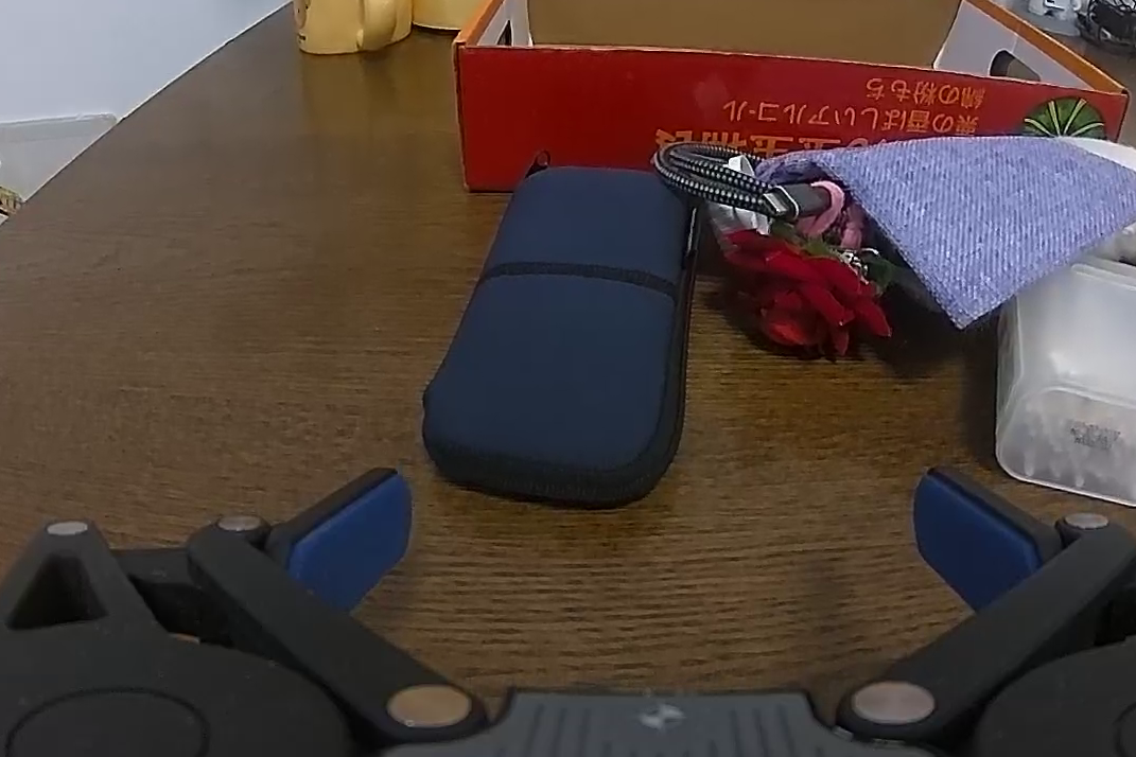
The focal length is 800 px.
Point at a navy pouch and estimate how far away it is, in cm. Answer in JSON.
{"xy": [554, 397], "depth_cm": 21.5}
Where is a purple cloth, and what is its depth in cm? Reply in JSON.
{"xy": [984, 215], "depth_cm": 24.7}
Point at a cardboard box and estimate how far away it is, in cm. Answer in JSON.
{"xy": [583, 62], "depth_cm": 32.8}
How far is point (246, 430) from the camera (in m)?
0.227
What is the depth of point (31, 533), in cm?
17.6
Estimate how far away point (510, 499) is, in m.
0.212
